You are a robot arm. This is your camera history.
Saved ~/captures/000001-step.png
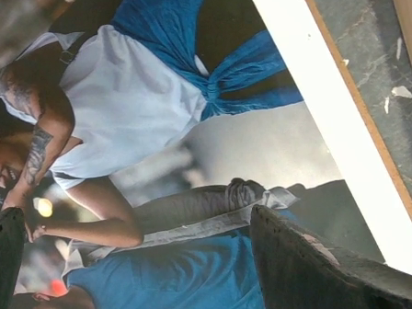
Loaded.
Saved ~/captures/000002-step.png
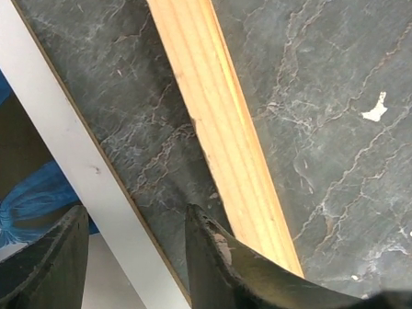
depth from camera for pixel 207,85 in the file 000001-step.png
0.173 m
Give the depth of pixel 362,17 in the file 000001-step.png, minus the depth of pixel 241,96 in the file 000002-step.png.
0.023 m
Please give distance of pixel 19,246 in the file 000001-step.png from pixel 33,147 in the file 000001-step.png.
0.070 m
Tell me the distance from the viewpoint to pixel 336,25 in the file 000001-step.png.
0.165 m
